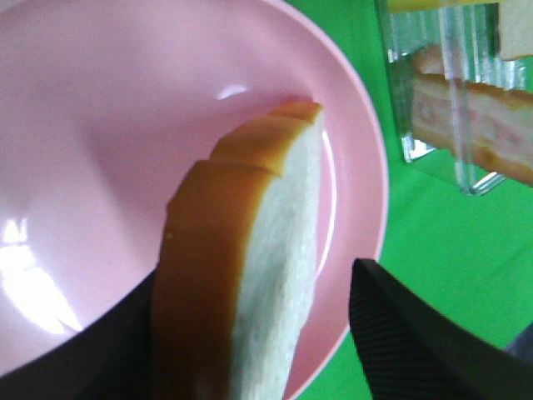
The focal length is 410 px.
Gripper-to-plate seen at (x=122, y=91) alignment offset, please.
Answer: Left by 53 millimetres, then up by 49 millimetres
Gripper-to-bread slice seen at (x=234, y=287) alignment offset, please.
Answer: Left by 6 millimetres, then up by 26 millimetres
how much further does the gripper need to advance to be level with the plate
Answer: 58 millimetres
